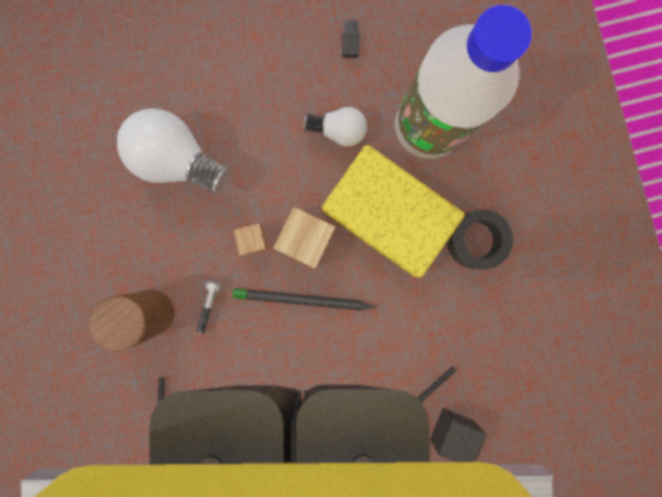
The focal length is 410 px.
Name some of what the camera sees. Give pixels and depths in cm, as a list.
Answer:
- sponge (392, 212): 33.3 cm
- block (251, 240): 33.8 cm
- cube (304, 237): 32.5 cm
- cylinder (131, 319): 29.6 cm
- bottle (463, 82): 24.1 cm
- pen (300, 299): 35.1 cm

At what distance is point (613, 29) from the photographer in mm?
992

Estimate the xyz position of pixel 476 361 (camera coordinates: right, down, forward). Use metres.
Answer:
(0.128, 0.099, 0.362)

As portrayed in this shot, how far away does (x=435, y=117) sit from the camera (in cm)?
27.5

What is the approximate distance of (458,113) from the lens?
0.844 ft

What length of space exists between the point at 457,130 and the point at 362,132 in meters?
0.085

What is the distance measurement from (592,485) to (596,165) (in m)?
0.283

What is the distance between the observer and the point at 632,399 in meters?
0.364

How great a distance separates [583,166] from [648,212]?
71mm

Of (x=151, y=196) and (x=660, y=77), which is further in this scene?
(x=660, y=77)

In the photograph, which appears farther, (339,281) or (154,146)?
(339,281)

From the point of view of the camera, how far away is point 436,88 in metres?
0.255

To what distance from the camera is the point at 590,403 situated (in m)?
0.363

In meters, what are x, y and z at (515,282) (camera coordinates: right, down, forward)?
(0.163, 0.030, 0.363)

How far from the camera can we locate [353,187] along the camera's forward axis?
13.12 inches

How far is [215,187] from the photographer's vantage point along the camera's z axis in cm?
32.2

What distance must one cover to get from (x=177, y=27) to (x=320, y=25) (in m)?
0.125
